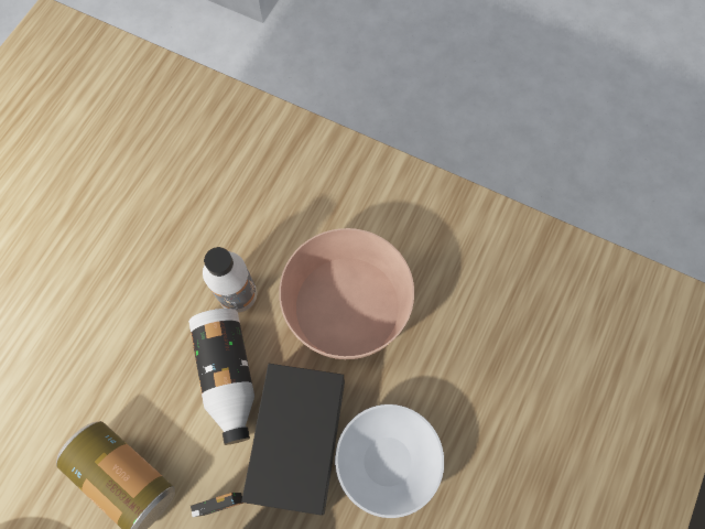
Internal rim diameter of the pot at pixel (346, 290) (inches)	6.1 inches
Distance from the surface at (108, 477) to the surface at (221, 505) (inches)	5.0 inches
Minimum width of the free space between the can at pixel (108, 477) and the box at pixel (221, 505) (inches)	1.2 inches
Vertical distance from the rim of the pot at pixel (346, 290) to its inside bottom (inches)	2.6 inches
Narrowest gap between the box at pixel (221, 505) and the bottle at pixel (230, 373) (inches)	2.1 inches
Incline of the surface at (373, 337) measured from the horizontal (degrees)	0 deg
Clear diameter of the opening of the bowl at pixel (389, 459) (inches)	4.5 inches
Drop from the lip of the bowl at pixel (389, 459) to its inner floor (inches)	1.9 inches
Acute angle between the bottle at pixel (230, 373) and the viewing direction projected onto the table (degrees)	14 deg
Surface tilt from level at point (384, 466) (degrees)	0 deg
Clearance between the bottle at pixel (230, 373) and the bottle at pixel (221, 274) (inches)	0.3 inches
